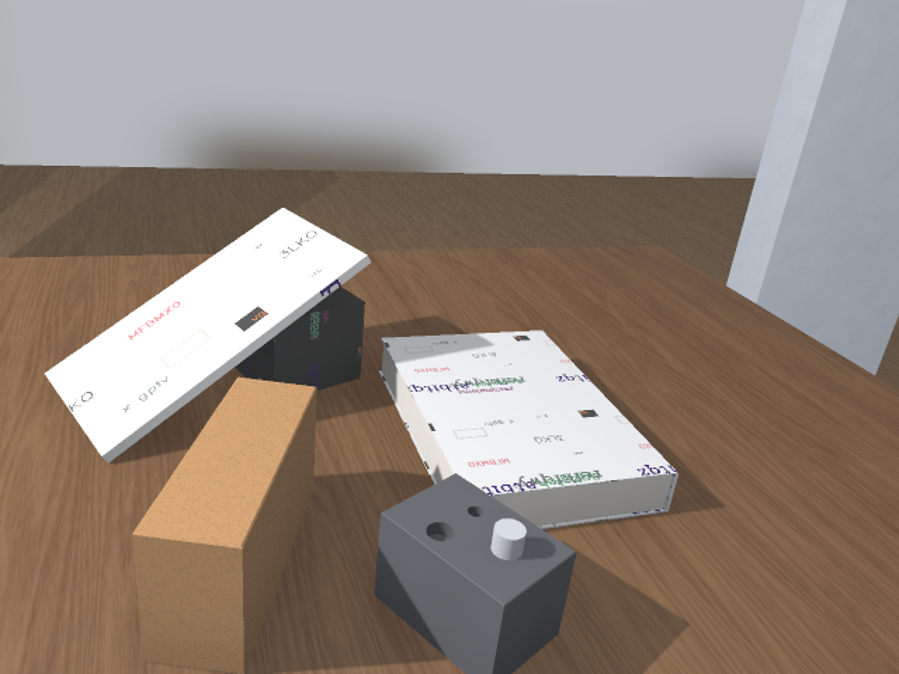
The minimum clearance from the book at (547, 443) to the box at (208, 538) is 2.9 inches.
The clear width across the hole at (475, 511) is 0.3 inches.
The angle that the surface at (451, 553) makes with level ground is 1 deg.
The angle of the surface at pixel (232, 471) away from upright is 90 deg.
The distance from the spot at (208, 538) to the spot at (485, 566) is 4.7 inches.
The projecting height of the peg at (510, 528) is 0.5 inches.
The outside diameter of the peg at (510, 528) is 0.6 inches.
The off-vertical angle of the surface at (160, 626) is 0 deg.
